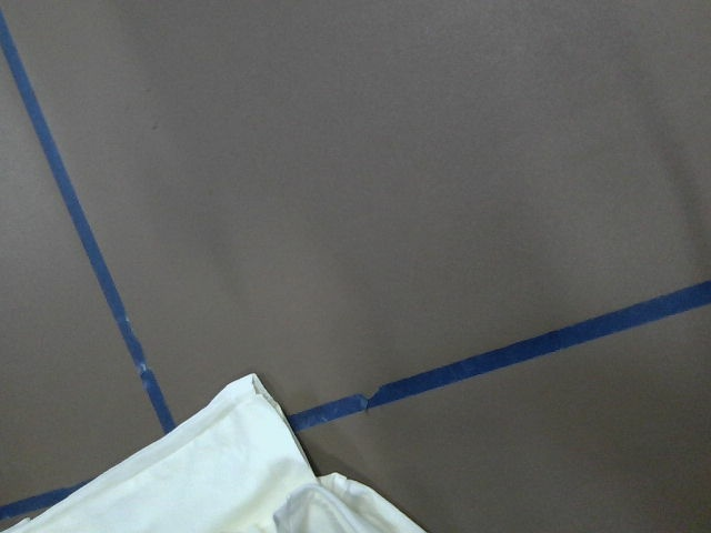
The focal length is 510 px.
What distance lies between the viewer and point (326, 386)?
28.4 cm

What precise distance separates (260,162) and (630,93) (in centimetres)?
18.2

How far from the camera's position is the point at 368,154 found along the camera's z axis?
0.861ft

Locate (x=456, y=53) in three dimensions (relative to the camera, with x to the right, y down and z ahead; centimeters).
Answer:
(4.7, -10.1, 24.5)

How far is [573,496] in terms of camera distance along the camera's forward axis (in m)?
0.253

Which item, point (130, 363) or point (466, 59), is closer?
point (466, 59)

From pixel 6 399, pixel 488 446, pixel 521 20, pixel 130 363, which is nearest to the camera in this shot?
pixel 521 20

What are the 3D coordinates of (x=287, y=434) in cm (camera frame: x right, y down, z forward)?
(-3.9, 9.6, 29.0)

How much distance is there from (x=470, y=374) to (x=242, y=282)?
134 mm

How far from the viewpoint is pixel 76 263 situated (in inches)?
12.67

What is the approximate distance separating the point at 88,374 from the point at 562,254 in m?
0.293

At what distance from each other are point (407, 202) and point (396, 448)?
0.131 metres

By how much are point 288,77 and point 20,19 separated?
18.2 centimetres

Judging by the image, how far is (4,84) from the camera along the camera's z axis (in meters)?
0.321

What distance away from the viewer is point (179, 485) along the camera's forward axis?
1.039 ft

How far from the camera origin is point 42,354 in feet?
1.109

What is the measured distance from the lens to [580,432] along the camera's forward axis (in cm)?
24.9

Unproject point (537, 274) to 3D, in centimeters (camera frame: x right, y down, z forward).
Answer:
(8.6, 0.5, 24.6)

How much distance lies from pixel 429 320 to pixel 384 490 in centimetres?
9.9

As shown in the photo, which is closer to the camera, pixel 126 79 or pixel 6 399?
pixel 126 79

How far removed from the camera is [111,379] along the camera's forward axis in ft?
1.066

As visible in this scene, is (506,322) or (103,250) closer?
(506,322)

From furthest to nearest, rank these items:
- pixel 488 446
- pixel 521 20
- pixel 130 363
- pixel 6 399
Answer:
pixel 6 399 > pixel 130 363 > pixel 488 446 > pixel 521 20
